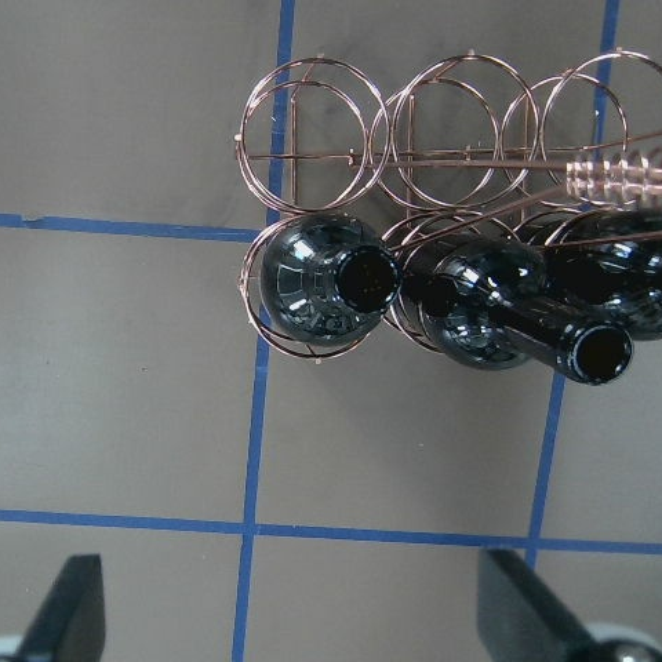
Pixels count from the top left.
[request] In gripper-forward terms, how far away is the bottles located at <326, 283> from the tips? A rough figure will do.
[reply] Roughly 10 centimeters
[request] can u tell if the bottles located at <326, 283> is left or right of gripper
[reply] Right
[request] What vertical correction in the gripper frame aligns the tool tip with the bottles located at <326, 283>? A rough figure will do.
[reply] 7 centimeters up
